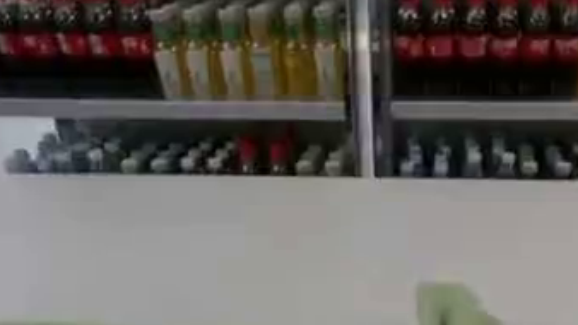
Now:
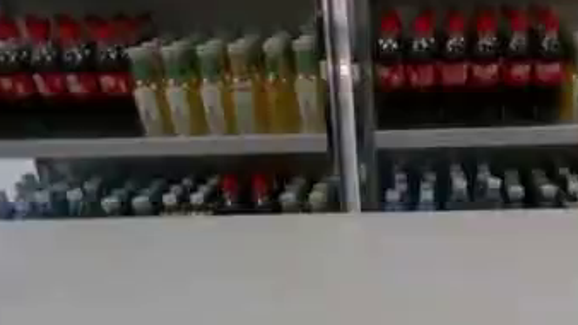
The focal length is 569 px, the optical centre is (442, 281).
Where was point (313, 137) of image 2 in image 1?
[331, 106]
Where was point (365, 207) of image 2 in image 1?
[378, 176]
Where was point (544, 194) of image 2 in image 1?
[558, 171]
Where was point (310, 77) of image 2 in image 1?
[329, 45]
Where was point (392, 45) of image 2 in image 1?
[412, 15]
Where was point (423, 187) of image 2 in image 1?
[437, 159]
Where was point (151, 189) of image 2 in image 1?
[169, 151]
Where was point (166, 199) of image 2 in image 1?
[184, 162]
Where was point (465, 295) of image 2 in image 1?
[478, 260]
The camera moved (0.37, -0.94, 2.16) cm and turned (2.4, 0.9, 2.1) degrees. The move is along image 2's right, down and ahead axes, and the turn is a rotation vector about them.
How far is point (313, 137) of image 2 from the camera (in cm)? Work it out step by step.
Match in image 1: (331, 106)
Lens distortion: small
Corrected for the turn = (331, 106) rotated by (-2.4, -0.9, -2.1) degrees = (317, 136)
Disparity in x = 317 − 313 = 4 px, too small to triangulate
Depth ≈ 129.3 cm
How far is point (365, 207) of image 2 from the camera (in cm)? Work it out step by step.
Match in image 1: (378, 176)
Lens distortion: small
Corrected for the turn = (378, 176) rotated by (-2.4, -0.9, -2.1) degrees = (366, 203)
Disparity in y = 203 − 207 = -4 px, too small to triangulate
Depth ≈ 133.8 cm
